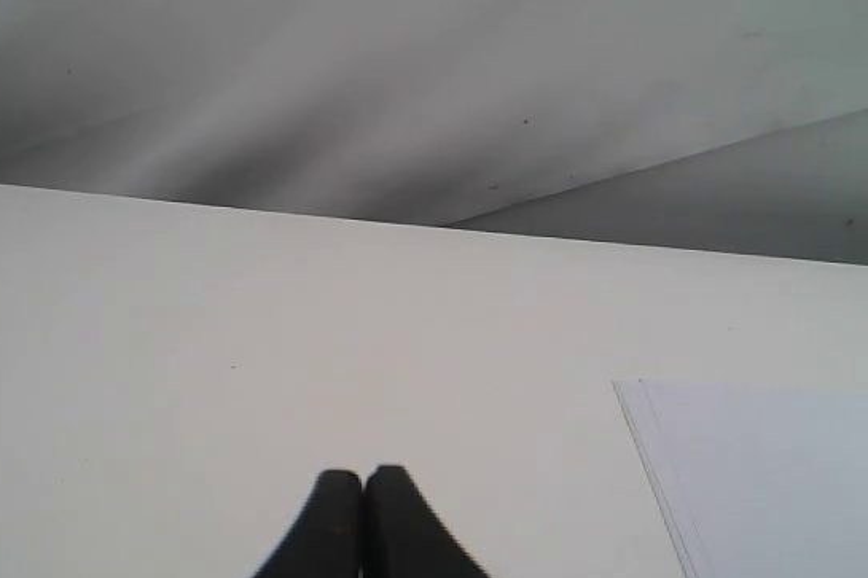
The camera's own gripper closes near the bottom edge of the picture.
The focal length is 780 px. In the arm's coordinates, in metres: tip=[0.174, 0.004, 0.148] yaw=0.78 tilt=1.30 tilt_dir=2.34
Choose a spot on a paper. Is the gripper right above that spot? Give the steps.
Paper: pixel (757, 470)
Where the gripper would land: below the image
Error right in the image ≈ 0.222 m
Error up in the image ≈ 0.227 m
Image right, in the arm's axes = (cos(yaw), sin(yaw)) = (cos(0.78), sin(0.78)) = (0.711, 0.703)
Image up, in the arm's axes = (-sin(yaw), cos(yaw)) = (-0.703, 0.711)
Move = error right × image right + error up × image up = 0.222 × (0.711, 0.703) + 0.227 × (-0.703, 0.711) = (-0.002, 0.317) m
Target = tip + move = (0.174, 0.004) + (-0.002, 0.317) = (0.172, 0.321) m
Length of the move = √((-0.002)² + 0.317²) = 0.317 m
Lined up (within 0.02 m)? 0.317 ≥ 0.02, so no
